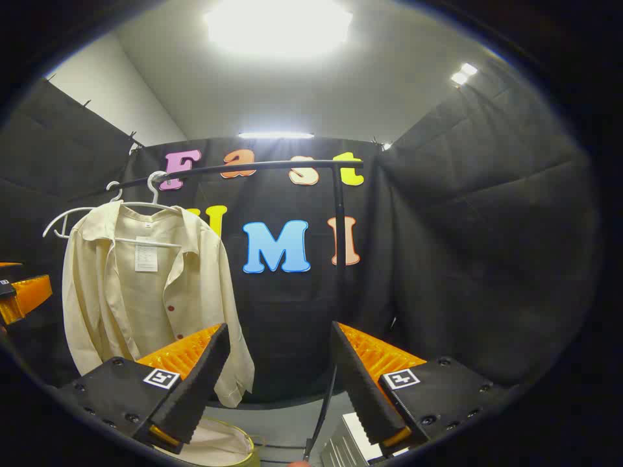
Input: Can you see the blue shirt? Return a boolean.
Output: false
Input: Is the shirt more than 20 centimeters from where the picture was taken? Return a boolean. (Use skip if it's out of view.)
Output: true
